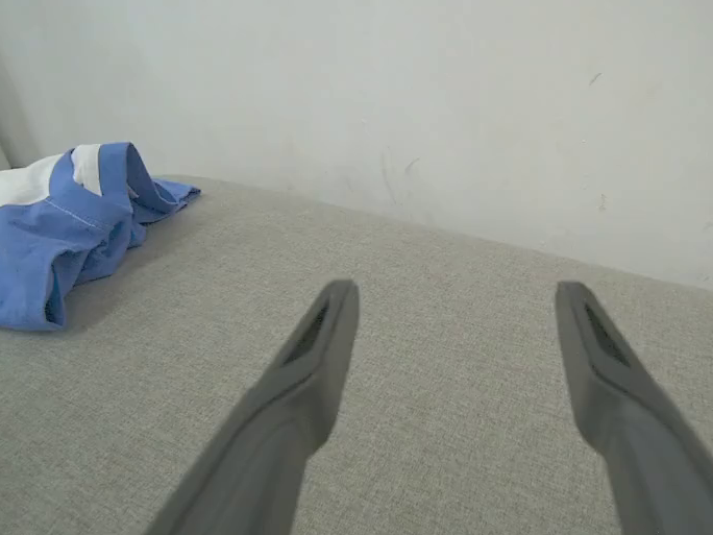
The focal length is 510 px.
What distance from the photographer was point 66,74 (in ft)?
2.981

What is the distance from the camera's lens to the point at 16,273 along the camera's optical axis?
37.5 centimetres

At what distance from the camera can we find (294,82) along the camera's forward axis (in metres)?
0.658

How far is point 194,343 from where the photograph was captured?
34.5cm

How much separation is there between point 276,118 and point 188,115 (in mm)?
164

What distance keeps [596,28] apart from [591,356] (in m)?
0.448

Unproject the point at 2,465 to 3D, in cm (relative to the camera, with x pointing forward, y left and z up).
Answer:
(28.7, 17.2, -9.8)

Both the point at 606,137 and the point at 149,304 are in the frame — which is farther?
the point at 606,137

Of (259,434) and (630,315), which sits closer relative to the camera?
(259,434)

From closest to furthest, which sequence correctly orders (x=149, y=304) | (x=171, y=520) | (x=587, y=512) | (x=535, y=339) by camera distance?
(x=171, y=520) < (x=587, y=512) < (x=535, y=339) < (x=149, y=304)

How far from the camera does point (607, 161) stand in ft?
1.565

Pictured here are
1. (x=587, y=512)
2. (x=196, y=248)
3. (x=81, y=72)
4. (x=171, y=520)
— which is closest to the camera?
(x=171, y=520)

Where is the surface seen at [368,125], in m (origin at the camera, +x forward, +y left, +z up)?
(0.627, -0.017, 0.171)

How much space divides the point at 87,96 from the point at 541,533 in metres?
0.944

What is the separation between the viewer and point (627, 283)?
1.163 feet

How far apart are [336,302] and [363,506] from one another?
159 millimetres

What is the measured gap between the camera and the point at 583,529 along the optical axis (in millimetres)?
199

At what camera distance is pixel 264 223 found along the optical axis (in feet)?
1.623

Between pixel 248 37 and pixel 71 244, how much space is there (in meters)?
0.382

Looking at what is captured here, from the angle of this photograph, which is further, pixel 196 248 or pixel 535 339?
pixel 196 248

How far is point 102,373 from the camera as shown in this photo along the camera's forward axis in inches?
13.17

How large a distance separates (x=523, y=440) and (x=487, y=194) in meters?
0.382

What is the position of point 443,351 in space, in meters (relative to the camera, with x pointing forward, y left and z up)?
(0.306, -0.053, -0.051)
